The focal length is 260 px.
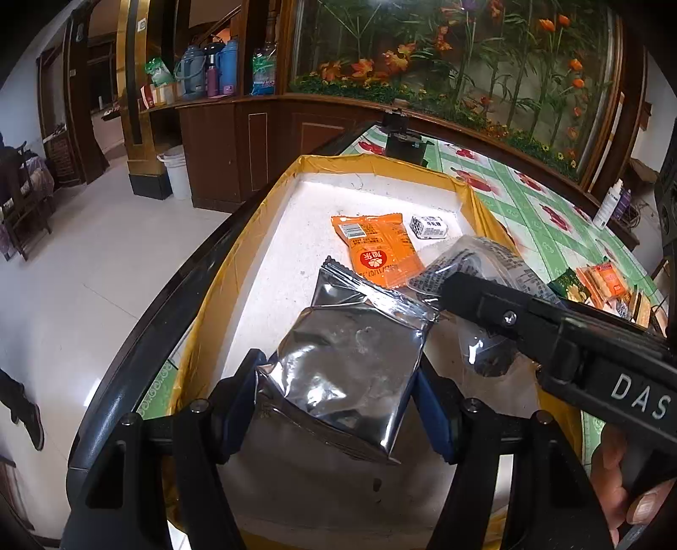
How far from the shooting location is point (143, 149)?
4.344ft

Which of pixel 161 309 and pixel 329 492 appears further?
pixel 161 309

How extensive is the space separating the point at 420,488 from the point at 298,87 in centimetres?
152.3

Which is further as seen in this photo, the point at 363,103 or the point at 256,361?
the point at 363,103

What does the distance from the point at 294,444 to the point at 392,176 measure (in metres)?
0.248

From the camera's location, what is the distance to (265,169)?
1377mm

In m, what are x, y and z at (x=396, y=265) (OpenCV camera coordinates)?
(0.041, -0.013, 0.173)

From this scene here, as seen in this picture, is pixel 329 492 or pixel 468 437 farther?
pixel 329 492

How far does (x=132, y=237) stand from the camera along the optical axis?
128.7 cm

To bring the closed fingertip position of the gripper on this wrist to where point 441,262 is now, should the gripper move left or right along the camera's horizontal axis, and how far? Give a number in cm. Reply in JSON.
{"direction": "right", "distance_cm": 5.0}

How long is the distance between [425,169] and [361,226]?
0.104 metres

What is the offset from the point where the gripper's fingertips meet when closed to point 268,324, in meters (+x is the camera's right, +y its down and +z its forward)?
(-0.039, -0.012, 0.017)

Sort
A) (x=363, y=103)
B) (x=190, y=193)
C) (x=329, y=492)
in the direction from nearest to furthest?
(x=329, y=492) < (x=363, y=103) < (x=190, y=193)

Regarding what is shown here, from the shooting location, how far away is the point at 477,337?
102 millimetres

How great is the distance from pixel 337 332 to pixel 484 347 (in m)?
0.066

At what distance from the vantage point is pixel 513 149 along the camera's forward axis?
972 mm

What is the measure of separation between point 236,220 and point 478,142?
4.245 ft

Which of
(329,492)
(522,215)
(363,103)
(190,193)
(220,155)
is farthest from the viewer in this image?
(190,193)

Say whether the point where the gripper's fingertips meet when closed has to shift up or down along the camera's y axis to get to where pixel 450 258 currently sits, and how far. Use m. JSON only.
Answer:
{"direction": "up", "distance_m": 0.047}

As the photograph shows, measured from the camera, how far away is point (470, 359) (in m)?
0.105

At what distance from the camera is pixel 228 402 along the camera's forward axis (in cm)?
7.6

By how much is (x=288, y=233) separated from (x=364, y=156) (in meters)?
0.115

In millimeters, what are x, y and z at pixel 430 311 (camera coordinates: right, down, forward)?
(44, 12, 116)

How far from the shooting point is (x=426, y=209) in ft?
0.875

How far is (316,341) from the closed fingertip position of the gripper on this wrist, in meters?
0.029

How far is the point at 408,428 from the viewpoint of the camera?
11.7 cm

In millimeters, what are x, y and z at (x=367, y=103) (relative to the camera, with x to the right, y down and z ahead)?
(152, -873, 1027)
